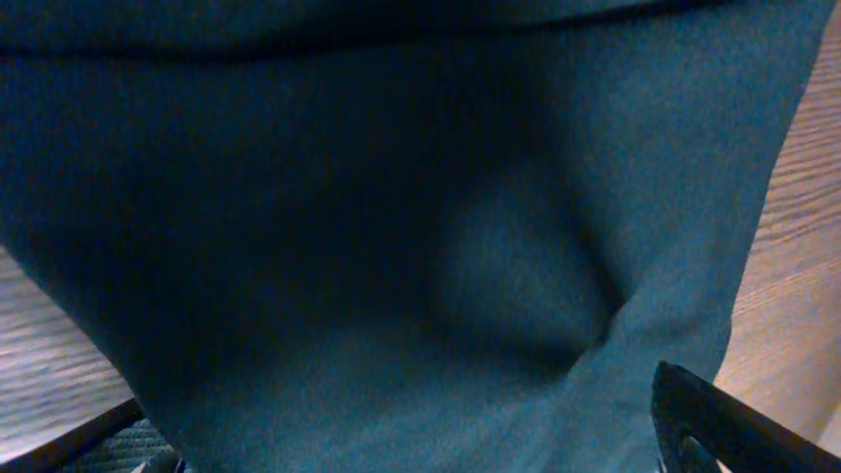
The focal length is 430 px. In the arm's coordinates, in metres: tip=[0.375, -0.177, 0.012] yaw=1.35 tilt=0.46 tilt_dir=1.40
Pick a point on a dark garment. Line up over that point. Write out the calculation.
Dark garment: at (386, 237)
Going straight down, the gripper lands at: (382, 340)
Gap right in the picture ≈ 0.003 m
Gap up in the picture ≈ 0.028 m
Picture right, in the arm's axes = (cos(yaw), sin(yaw)) = (cos(1.35), sin(1.35)) = (0.219, 0.976)
Picture up, in the arm's axes = (-sin(yaw), cos(yaw)) = (-0.976, 0.219)
Move = gap right × picture right + gap up × picture up = 0.003 × (0.219, 0.976) + 0.028 × (-0.976, 0.219) = (-0.027, 0.009) m
Goal = tip + move = (0.375, -0.177) + (-0.027, 0.009) = (0.348, -0.168) m
Distance to move = √((-0.027)² + 0.009²) = 0.028 m
Lined up already (within 0.02 m)? 0.028 ≥ 0.02, so no
